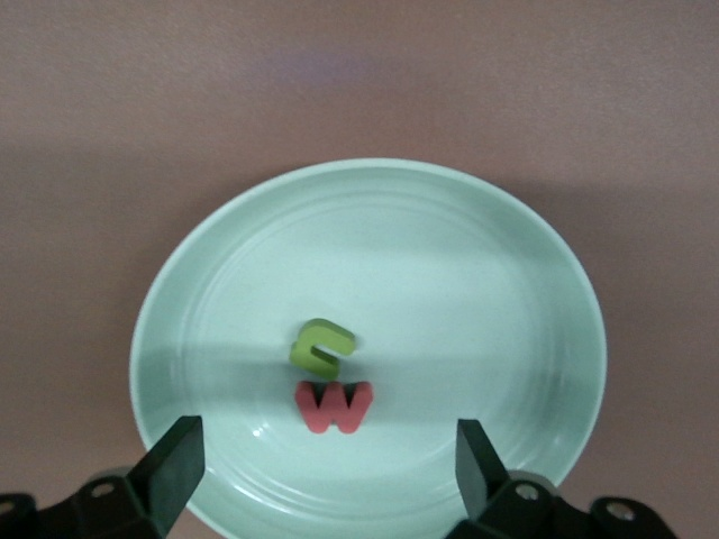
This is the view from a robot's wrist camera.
Is the fingertip distance to the pale green plate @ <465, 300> shorter than 5.2 centimetres?

no

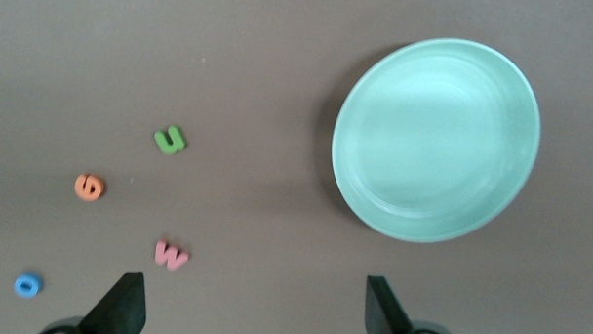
Is the fingertip distance to the green plate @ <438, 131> shorter than 60 centimetres?

yes

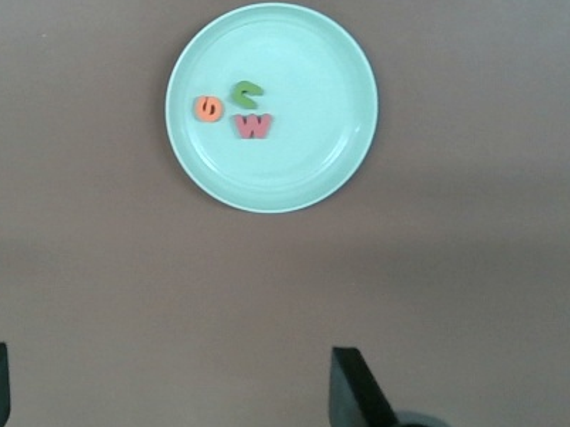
Is the fingertip distance to the blue plate @ <287, 50> shorter than 20 centimetres?

no

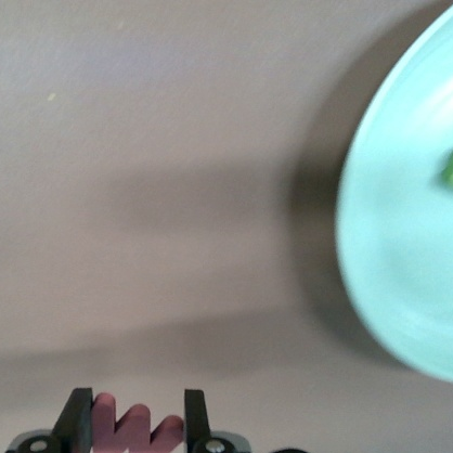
Is the fingertip distance to the blue plate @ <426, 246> shorter than 10 centimetres?

no

